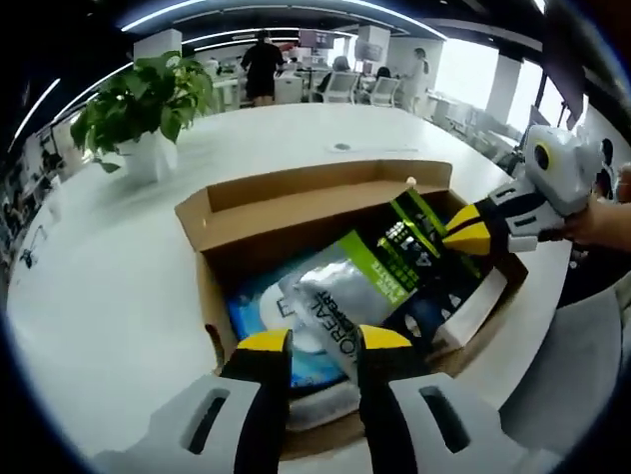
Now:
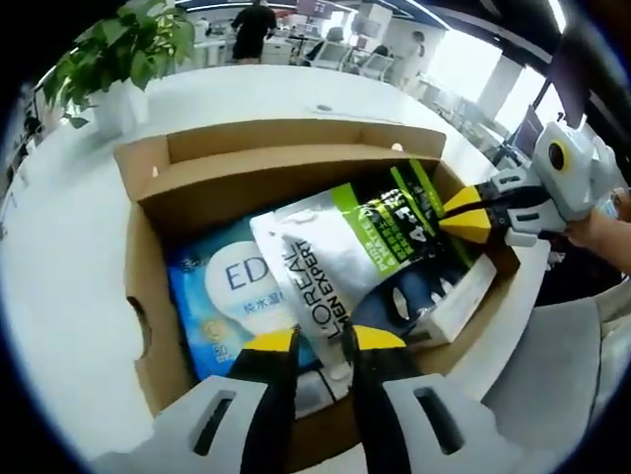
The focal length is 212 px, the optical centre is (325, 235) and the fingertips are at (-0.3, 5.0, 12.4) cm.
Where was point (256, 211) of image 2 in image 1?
[292, 257]
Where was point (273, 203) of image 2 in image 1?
[305, 247]
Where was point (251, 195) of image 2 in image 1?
[290, 242]
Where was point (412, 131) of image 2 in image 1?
[423, 164]
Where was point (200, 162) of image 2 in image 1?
[239, 211]
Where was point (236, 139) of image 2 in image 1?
[268, 188]
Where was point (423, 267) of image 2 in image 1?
[431, 290]
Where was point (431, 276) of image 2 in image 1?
[440, 296]
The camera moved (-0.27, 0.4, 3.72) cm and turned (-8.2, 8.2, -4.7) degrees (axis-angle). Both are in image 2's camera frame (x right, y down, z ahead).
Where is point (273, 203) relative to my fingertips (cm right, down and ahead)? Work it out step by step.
In image 1: (305, 247)
Lens distortion: too large to triangulate
Depth by eye ~ 15.1 cm
Right of the camera = (x - centre x) * depth / focal length = (273 - 325) * 15.1 / 212 = -3.7 cm
Down from the camera = (y - centre y) * depth / focal length = (203 - 235) * 15.1 / 212 = -2.3 cm
Offset = (right, down, depth) - fingertips = (-3.7, -2.3, 15.1) - (-0.3, 5.0, 12.4) = (-3.4, -7.3, 2.7) cm
Between the fingers? no
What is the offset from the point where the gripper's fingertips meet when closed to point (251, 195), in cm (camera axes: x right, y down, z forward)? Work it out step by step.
In image 1: (290, 242)
Lens distortion: too large to triangulate
Depth by eye ~ 13.6 cm
Right of the camera ~ -5.0 cm
Down from the camera ~ -2.7 cm
Offset = (right, down, depth) - fingertips = (-5.0, -2.7, 13.6) - (-0.3, 5.0, 12.4) = (-4.7, -7.7, 1.2) cm
Between the fingers? no
